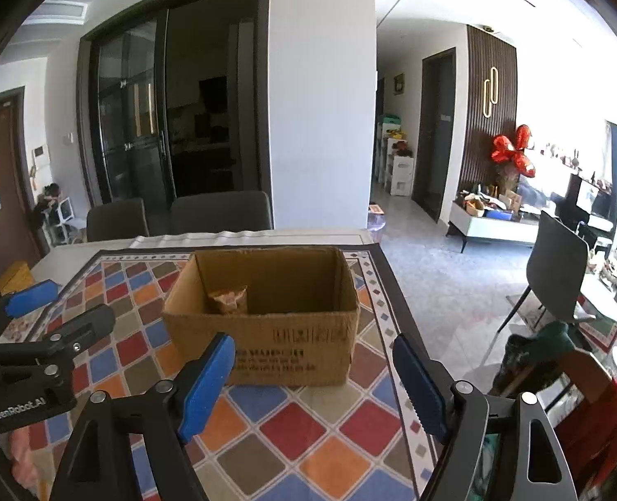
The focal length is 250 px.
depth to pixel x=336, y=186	1.48 m
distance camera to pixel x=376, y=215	2.15 m
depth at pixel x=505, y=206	1.92 m
